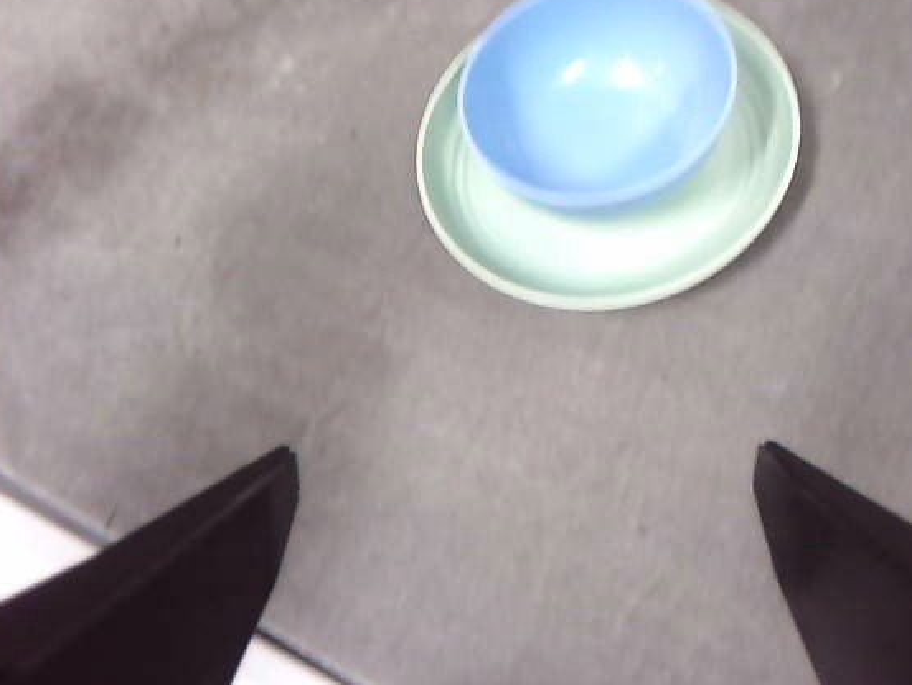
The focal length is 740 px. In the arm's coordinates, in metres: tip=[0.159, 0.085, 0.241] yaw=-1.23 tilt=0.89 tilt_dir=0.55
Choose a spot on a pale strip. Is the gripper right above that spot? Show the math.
Pale strip: pixel (35, 530)
Going straight down, the gripper lands at: (652, 607)
Error right in the image: about -0.314 m
Error up in the image: about 0.039 m
Image right, in the arm's axes = (cos(yaw), sin(yaw)) = (cos(-1.23), sin(-1.23)) = (0.334, -0.942)
Image up, in the arm's axes = (-sin(yaw), cos(yaw)) = (0.942, 0.334)
Move = error right * image right + error up * image up = -0.314 * (0.334, -0.942) + 0.039 * (0.942, 0.334) = (-0.068, 0.309) m
Target = tip + move = (0.159, 0.085) + (-0.068, 0.309) = (0.091, 0.394) m
Distance to move = sqrt((-0.068)^2 + 0.309^2) = 0.316 m
Lined up (within 0.02 m)? 0.316 >= 0.02, so no
